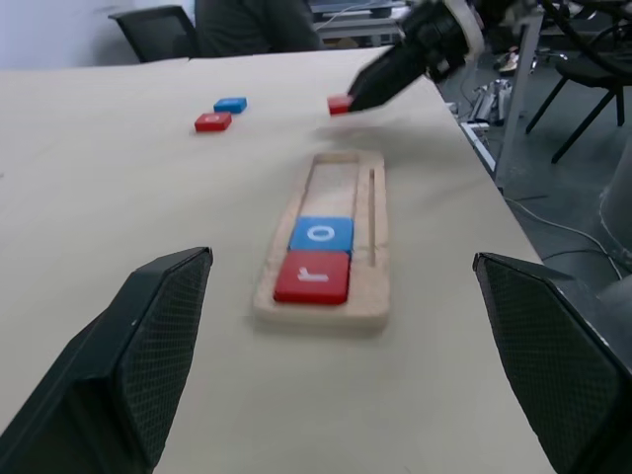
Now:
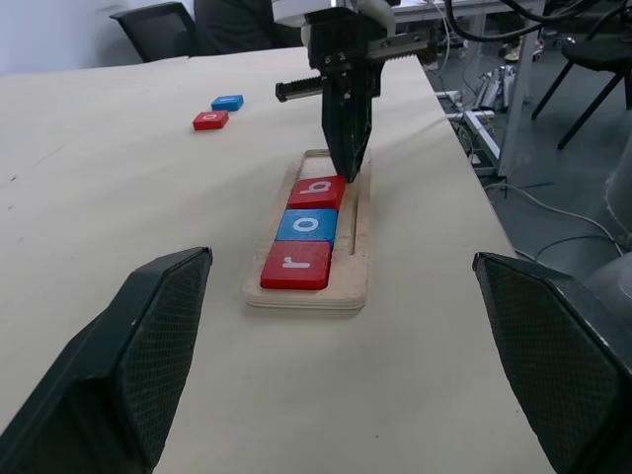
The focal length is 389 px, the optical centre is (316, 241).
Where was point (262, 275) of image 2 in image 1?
[275, 287]
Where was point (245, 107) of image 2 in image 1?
[249, 109]
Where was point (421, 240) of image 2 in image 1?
[442, 253]
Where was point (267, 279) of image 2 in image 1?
[281, 293]
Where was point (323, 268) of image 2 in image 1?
[342, 280]
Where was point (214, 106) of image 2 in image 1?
[217, 107]
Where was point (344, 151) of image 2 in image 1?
moved
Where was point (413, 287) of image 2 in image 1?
[438, 304]
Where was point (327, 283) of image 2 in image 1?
[347, 298]
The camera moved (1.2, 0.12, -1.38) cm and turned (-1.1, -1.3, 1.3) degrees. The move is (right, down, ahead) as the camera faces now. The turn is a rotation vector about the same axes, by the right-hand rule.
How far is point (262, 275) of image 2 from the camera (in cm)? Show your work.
In image 1: (275, 287)
Lens distortion: small
Without the rotation = (275, 287) rotated by (1.1, 1.3, -1.3) degrees = (285, 280)
Shift in x = 285 - 262 = 23 px
Pixels from centre = 285 - 316 = -31 px
Depth = (focal length * move right - pixels from centre * move ahead) / shift = (389 * 1.2 - (-31) * (-1.38)) / 23 = (466.8 - 42.78) / 23 = 424.02 / 23 = 18.4 cm
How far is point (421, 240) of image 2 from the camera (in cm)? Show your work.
In image 1: (442, 253)
Lens distortion: small
Without the rotation = (442, 253) rotated by (1.1, 1.3, -1.3) degrees = (452, 243)
Shift in x = 452 - 421 = 31 px
Pixels from centre = 452 - 316 = 136 px
Depth = (focal length * move right - pixels from centre * move ahead) / shift = (389 * 1.2 - 136 * (-1.38)) / 31 = (466.8 - (-187.68)) / 31 = 654.48 / 31 = 21.1 cm
